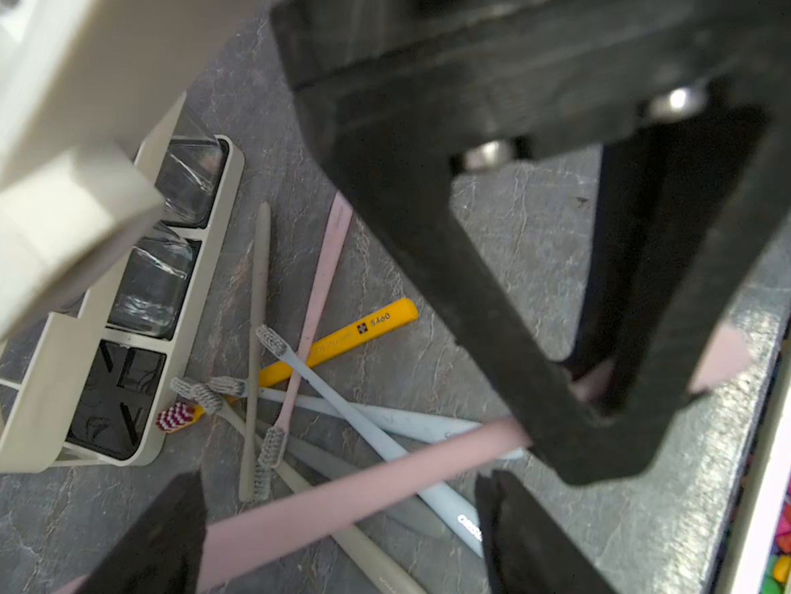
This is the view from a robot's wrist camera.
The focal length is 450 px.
> Work out how much the end effector should move sideways and vertically to point at the toothbrush seen at (455, 510). Measure in centimeters.
Right 6.2 centimeters / down 13.0 centimeters.
> Along the approach direction, how far must the gripper still advance to reach the toothbrush seen at (455, 510)? Measure in centimeters.
8.6 centimeters.
